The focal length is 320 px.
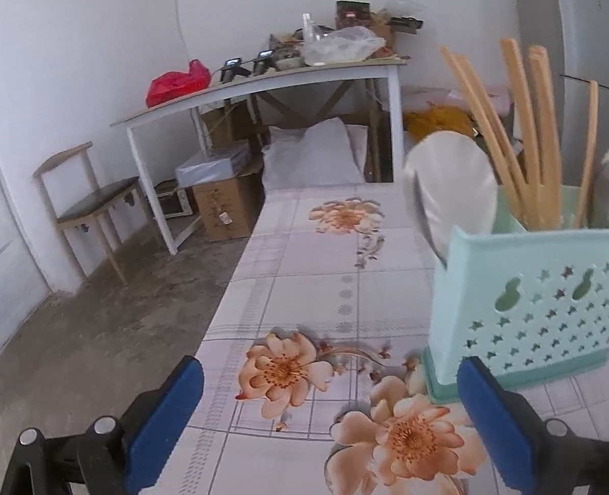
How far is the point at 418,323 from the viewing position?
0.273 metres

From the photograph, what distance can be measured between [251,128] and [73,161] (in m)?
1.195

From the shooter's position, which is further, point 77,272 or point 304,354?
point 77,272

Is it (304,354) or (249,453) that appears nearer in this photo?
(249,453)

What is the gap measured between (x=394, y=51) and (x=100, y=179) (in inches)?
73.73

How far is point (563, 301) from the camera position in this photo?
142 millimetres

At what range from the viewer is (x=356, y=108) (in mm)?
1908

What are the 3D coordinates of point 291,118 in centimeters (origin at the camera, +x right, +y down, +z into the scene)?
(-8.7, -80.4, 185.0)

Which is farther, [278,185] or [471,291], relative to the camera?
[278,185]

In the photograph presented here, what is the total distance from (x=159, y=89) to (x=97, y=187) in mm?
746

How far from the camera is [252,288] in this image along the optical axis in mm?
366

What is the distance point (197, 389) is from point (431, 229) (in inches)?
5.36

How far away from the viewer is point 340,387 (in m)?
0.231

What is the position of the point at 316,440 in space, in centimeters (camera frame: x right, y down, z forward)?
(0.7, 13.6, 19.4)

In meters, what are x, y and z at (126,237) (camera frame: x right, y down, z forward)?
(-1.116, -0.082, 1.746)

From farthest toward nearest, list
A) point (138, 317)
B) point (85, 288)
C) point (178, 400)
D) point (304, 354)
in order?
1. point (85, 288)
2. point (138, 317)
3. point (304, 354)
4. point (178, 400)

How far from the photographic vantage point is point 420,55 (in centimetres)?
170.9

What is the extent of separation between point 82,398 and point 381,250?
1.089 metres

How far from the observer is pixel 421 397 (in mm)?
208

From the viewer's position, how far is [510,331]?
0.521 feet

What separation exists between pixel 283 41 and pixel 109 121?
1.166 meters

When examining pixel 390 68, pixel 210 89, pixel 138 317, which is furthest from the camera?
pixel 138 317

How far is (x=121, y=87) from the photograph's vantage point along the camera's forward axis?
5.315 feet
